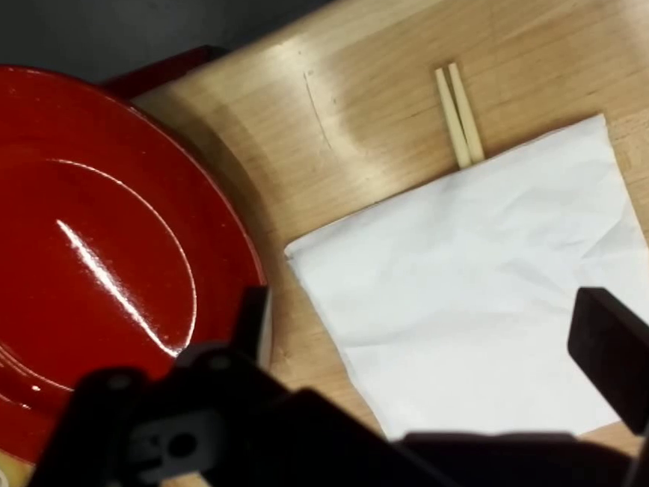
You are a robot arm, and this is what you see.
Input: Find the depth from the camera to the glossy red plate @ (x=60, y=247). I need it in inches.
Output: About 13.2in
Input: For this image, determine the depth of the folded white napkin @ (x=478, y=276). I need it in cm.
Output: About 28.2cm
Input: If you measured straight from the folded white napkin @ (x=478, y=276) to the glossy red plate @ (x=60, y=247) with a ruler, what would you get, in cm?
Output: About 24.7cm
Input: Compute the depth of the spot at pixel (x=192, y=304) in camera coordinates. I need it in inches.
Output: About 13.1in
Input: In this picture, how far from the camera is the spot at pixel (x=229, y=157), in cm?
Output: About 29.0cm
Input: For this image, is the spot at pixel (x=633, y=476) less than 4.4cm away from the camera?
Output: No
